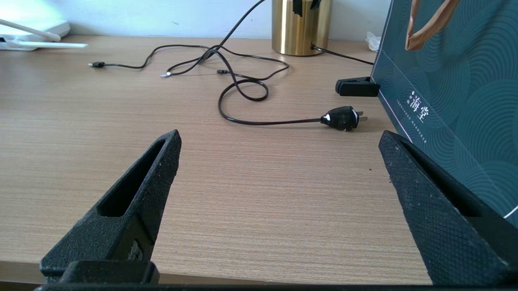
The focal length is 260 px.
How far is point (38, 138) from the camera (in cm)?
30.9
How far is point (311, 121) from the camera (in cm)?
31.7
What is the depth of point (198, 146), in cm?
29.5
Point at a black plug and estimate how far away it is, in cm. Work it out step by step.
Pixel: (342, 118)
Endpoints: (343, 106), (343, 130)
Span in the image = 130 - 106 = 24 px
True span: about 2.9 cm
Depth = focal length * true span / span in the image = 260 * 2.9 / 24 = 31.4 cm
